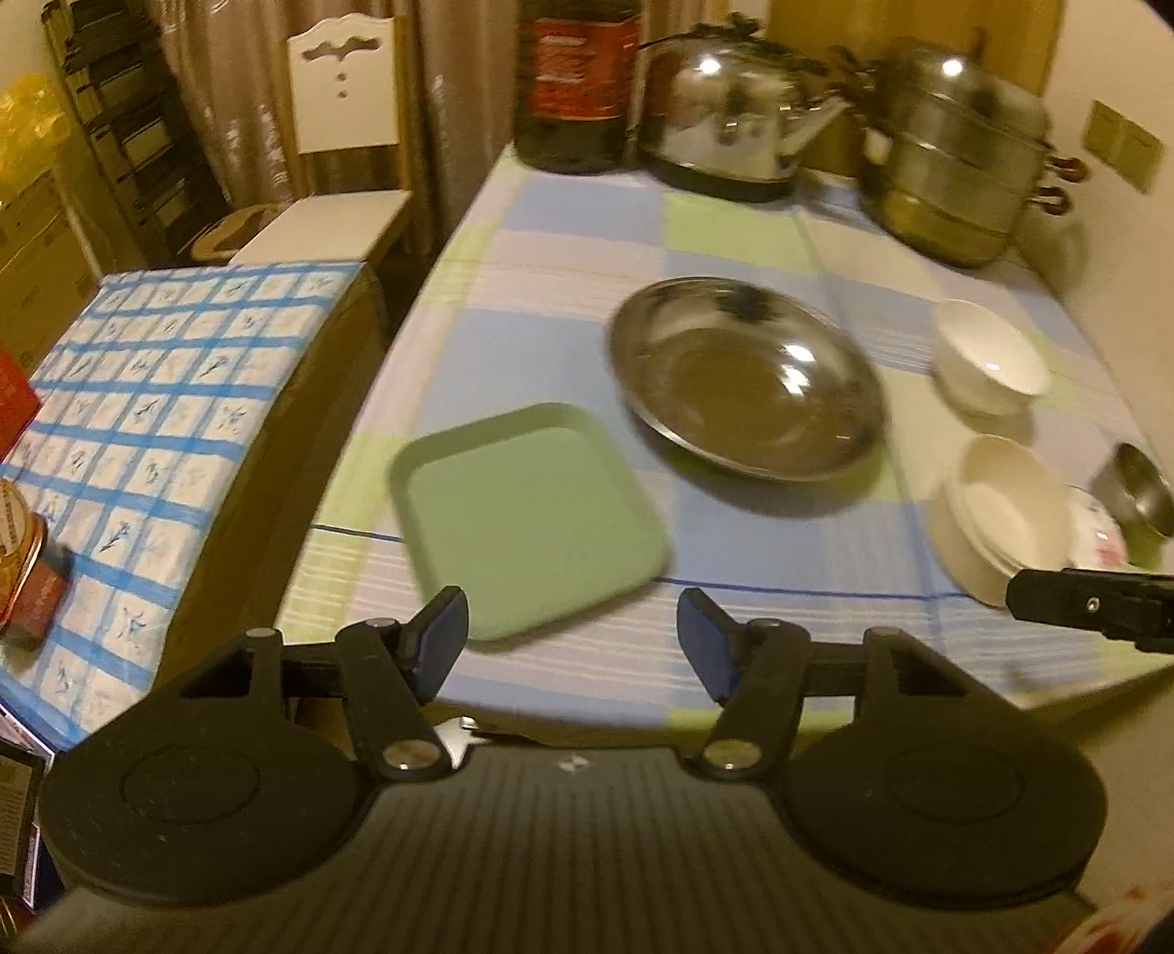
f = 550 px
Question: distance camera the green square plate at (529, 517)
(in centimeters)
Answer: 31.3 centimeters.

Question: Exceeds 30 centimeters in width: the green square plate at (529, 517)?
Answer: No.

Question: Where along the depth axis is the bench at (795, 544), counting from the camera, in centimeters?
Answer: 31.4 centimeters.

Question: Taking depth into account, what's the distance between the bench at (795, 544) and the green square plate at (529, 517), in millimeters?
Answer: 162 millimeters.

